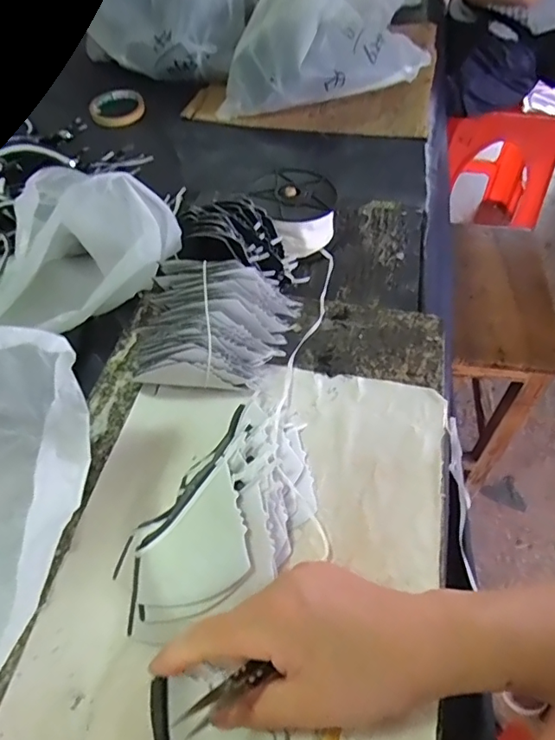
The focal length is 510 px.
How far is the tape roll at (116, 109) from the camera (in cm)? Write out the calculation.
Opposite edges: (88, 108), (145, 107)
Actual size ≈ 9.0 cm
Size in pixels = √((145 - 88)² + (108 - 107)²) = 57 px
Depth = focal length · actual size / size in pixels = 510 · 9.0 / 57 = 80.5 cm
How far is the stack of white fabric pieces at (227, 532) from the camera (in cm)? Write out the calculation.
Opposite edges: (301, 426), (126, 635)
Actual size ≈ 18.8 cm
Size in pixels = √((301 - 126)² + (635 - 426)²) = 273 px
Depth = focal length · actual size / size in pixels = 510 · 18.8 / 273 = 35.1 cm
